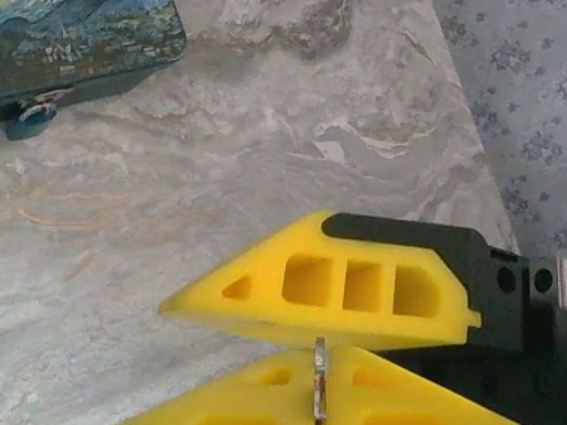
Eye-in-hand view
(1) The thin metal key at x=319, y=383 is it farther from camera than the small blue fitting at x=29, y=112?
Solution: No
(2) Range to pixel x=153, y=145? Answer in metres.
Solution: That's 0.419 m.
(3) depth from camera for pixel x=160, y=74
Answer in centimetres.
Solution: Maybe 42.9 cm.
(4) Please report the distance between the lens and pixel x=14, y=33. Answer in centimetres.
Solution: It's roughly 29.6 cm from the lens.
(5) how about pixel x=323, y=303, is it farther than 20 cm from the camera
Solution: No
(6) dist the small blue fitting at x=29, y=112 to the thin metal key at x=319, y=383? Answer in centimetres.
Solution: About 30.2 cm, straight-line.
